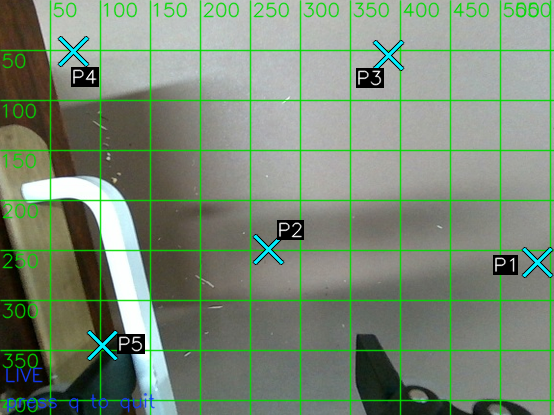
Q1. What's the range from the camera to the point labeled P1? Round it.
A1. Around 11 inches.

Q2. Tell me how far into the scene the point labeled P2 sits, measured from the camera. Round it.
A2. Around 11 inches.

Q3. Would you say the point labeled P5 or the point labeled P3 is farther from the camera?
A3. The point labeled P3.

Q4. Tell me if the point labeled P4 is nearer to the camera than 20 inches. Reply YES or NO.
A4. YES.

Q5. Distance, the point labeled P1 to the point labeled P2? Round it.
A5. Around 8 inches.

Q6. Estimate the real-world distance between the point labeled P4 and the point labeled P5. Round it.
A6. Around 8 inches.

